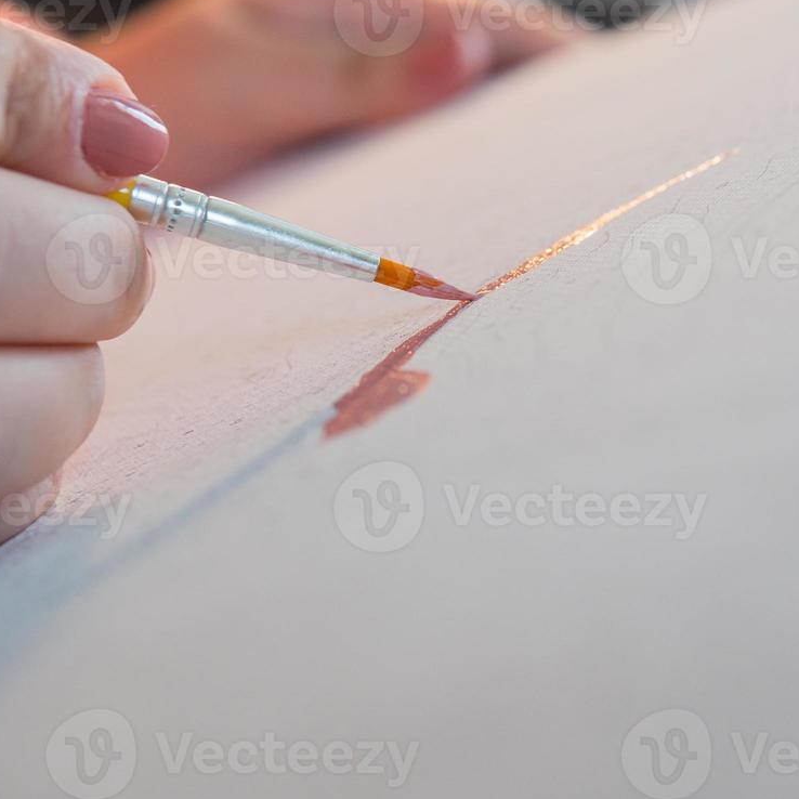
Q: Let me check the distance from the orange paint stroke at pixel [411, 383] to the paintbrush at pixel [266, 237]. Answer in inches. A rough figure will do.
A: about 1 inch
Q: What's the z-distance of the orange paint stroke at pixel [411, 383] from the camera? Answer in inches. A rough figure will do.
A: about 5 inches
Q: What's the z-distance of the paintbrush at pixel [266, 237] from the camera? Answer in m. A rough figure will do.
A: about 0.15 metres
